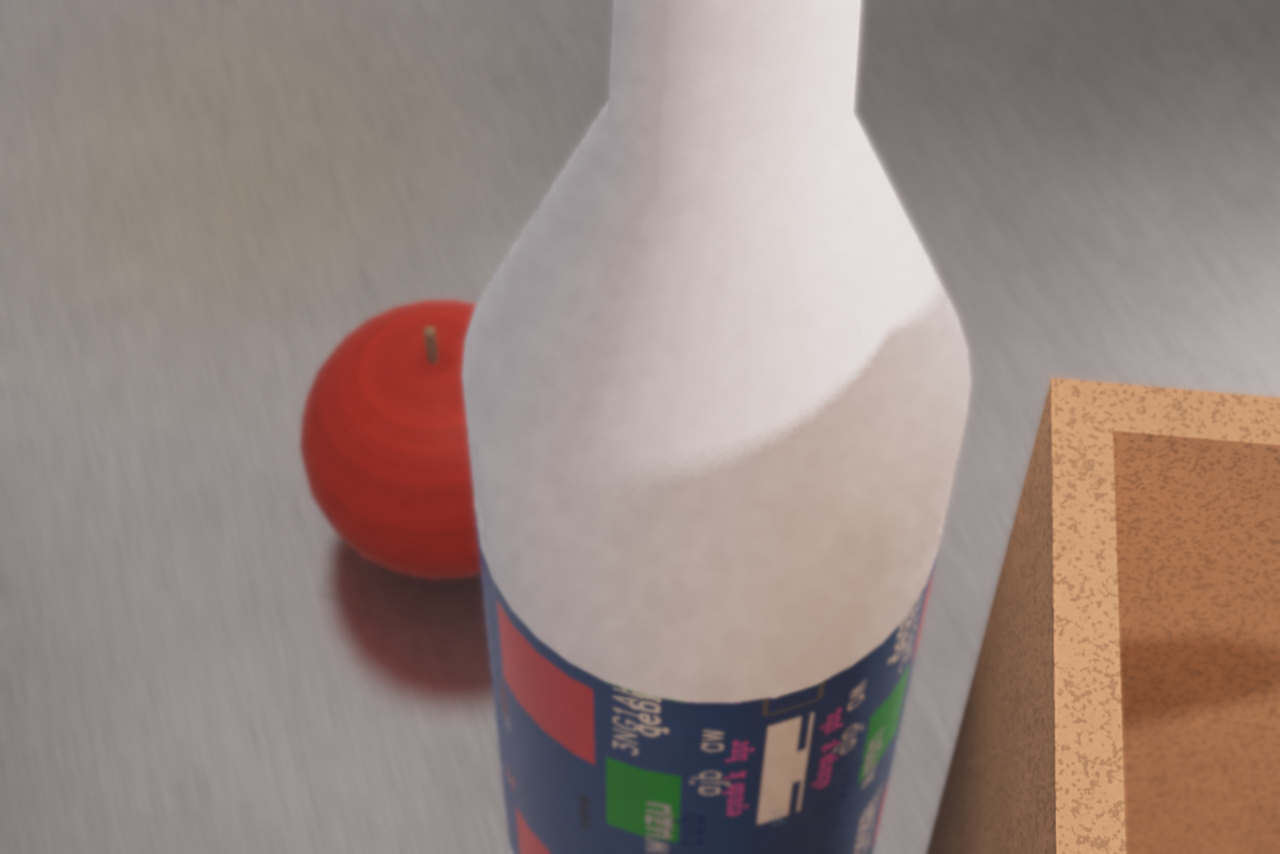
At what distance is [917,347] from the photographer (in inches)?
11.71

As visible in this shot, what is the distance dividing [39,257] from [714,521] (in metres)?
0.336

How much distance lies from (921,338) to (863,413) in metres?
0.015

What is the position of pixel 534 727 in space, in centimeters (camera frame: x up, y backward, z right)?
(-5.1, -36.1, -1.8)

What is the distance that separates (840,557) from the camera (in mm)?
301

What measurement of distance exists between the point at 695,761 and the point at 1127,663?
0.071m

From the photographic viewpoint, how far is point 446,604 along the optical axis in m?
0.512

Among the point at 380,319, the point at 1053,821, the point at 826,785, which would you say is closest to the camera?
the point at 1053,821

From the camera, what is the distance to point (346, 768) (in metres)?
0.486

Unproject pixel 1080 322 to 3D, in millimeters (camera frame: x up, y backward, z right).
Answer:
(28, -565, 116)

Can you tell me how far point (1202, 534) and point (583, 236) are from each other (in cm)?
9.2

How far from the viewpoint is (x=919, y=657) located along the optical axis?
0.504 metres

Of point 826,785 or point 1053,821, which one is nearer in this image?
point 1053,821

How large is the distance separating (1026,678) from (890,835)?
0.694 feet

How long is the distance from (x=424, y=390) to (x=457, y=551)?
38 millimetres

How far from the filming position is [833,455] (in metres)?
0.292

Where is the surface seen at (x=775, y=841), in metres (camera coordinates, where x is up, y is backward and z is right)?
(-0.072, -0.371, 0.023)

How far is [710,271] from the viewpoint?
0.274 metres

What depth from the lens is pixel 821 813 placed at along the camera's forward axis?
1.215ft

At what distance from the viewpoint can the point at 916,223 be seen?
58.5cm

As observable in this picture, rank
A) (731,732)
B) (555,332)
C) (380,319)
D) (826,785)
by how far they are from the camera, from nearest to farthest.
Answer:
(555,332), (731,732), (826,785), (380,319)

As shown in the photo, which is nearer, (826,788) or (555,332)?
(555,332)
